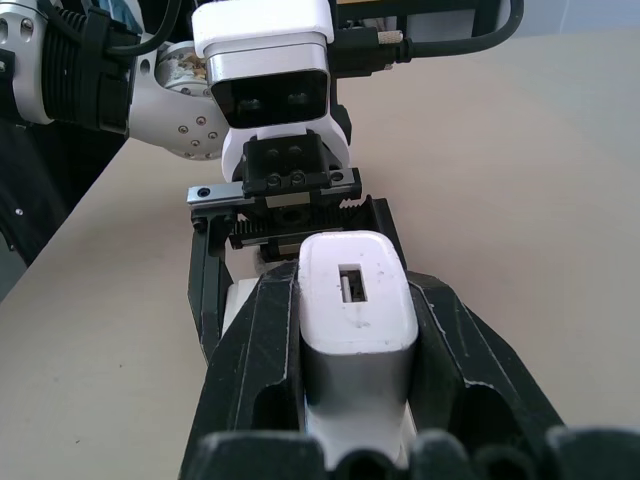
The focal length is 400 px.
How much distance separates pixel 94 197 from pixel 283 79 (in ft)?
0.795

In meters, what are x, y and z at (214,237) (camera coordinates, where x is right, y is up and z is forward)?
(-0.043, 0.001, 0.170)

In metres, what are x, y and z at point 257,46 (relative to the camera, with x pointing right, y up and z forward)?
(-0.018, 0.061, 0.124)

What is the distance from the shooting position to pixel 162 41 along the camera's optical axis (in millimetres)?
198

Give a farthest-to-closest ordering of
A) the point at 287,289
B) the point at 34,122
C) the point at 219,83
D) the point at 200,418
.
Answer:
1. the point at 34,122
2. the point at 219,83
3. the point at 287,289
4. the point at 200,418

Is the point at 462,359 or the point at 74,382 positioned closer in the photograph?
the point at 462,359

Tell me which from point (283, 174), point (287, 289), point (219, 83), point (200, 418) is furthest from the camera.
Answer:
point (283, 174)

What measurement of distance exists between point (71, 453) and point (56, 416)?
0.070ft

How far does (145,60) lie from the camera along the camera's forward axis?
0.700ft

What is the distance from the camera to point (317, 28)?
0.125 m

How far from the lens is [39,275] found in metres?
0.242

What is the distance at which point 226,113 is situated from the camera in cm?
14.9

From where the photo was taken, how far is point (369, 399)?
7.7 centimetres

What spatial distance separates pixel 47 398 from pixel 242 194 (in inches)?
4.84

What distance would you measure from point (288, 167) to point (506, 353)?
12.3 centimetres

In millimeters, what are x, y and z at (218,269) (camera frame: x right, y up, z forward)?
(-38, -12, 157)

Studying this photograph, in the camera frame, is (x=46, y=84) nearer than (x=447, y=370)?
No

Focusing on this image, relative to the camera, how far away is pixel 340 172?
175mm

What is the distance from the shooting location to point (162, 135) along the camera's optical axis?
235 mm

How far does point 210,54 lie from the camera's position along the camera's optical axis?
4.92 inches

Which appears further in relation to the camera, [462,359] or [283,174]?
[283,174]

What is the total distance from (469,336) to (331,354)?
24 millimetres

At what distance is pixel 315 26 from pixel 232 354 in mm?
107
